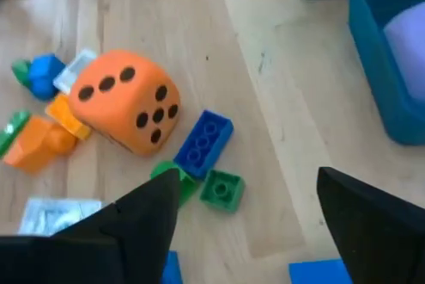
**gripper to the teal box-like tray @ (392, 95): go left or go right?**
Going by the photo, right.

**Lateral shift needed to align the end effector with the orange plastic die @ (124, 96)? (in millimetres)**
For the orange plastic die @ (124, 96): 97 millimetres to the left.

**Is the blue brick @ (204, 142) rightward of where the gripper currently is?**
no

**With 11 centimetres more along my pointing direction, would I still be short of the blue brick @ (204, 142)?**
yes

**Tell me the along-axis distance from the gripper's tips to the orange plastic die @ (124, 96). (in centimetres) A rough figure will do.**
Approx. 14 centimetres.

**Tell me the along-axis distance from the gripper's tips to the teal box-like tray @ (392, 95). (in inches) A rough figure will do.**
Something like 5 inches.

